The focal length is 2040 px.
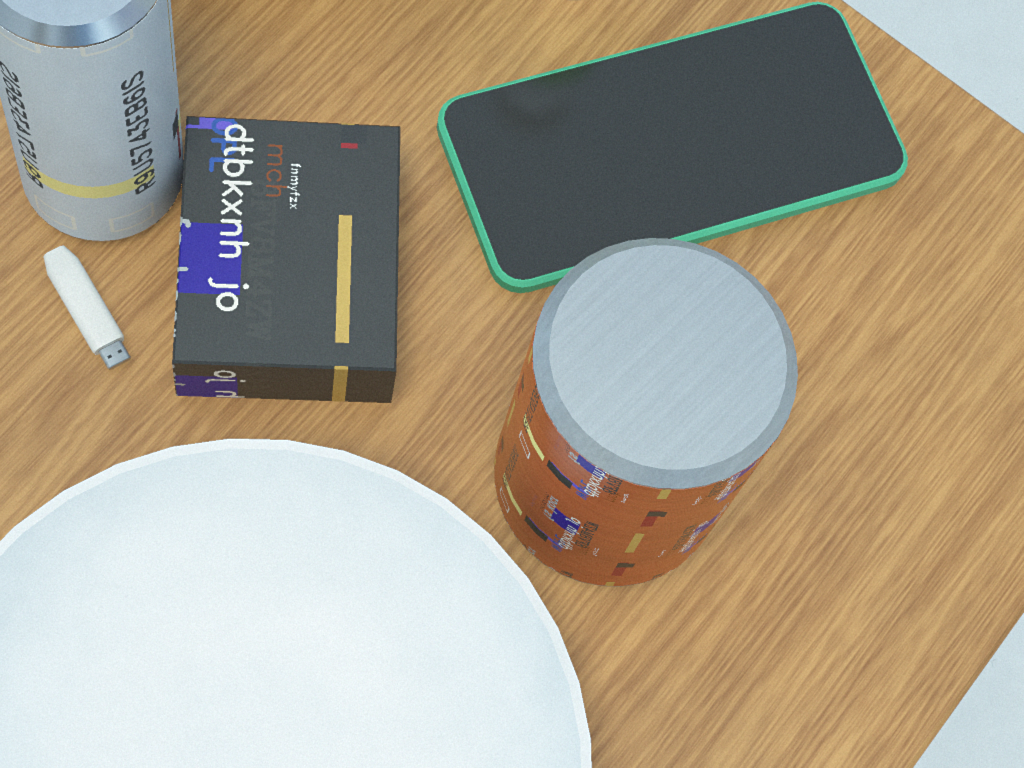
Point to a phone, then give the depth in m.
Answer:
(670,142), 0.695 m

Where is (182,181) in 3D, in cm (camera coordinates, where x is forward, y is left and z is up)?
(67.3, 10.9, 6.7)

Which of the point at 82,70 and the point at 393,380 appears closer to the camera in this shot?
the point at 82,70

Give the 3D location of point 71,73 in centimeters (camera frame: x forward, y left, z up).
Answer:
(56.0, 12.1, 8.5)

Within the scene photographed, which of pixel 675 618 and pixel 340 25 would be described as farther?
pixel 340 25

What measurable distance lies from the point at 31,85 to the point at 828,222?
0.278 metres

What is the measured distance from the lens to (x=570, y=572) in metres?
0.636

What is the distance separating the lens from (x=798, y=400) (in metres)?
0.676

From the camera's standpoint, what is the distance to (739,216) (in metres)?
0.688

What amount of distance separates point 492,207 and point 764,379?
6.09 inches

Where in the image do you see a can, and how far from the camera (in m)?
(641, 409), 0.550 m

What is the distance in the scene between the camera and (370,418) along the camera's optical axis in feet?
2.155

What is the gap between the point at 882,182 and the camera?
27.58 inches

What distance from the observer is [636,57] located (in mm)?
706

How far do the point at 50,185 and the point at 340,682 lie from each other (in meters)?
0.178

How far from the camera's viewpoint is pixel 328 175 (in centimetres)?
65.2

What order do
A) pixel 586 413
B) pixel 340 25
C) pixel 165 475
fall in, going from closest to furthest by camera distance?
pixel 586 413 < pixel 165 475 < pixel 340 25

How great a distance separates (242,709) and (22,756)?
6.6 centimetres

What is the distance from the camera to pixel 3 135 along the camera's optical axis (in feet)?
2.222
